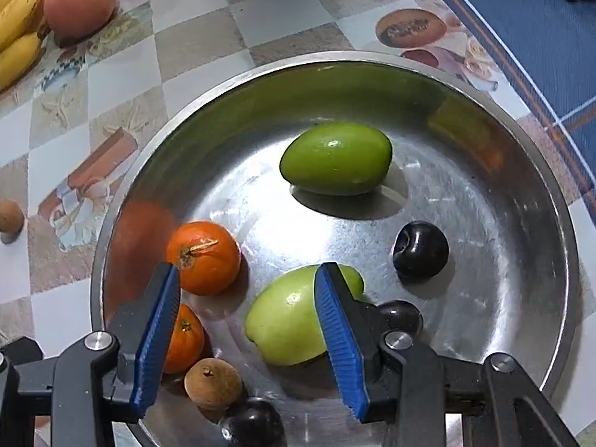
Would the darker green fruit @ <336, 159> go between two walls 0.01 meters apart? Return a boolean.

False

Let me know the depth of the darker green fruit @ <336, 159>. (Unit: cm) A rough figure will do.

The darker green fruit @ <336, 159> sits about 16 centimeters away.

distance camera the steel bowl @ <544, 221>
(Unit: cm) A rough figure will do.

It's roughly 13 centimeters from the lens.

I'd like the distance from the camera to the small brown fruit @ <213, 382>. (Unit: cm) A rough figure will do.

Its depth is about 15 centimeters.

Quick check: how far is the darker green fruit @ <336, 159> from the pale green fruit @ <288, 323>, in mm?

roughly 76 millimeters

